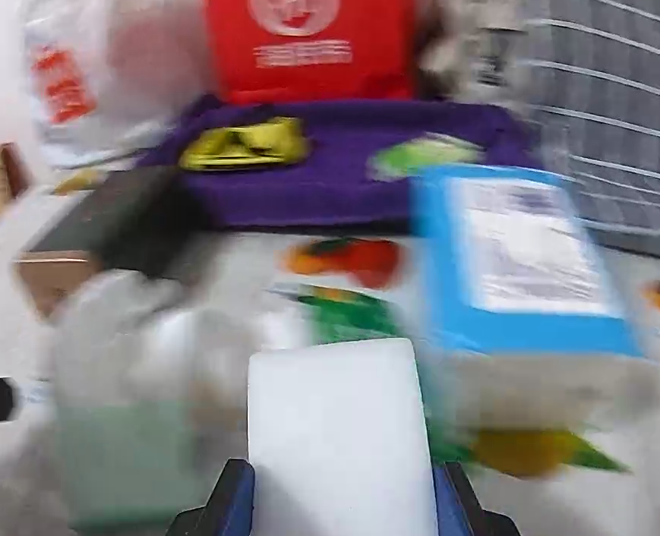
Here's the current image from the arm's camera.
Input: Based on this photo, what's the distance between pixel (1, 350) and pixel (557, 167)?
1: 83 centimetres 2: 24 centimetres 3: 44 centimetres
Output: 3
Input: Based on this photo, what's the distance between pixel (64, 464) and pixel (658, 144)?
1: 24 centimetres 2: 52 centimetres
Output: 2
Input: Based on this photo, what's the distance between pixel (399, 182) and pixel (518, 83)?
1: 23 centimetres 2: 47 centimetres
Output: 1
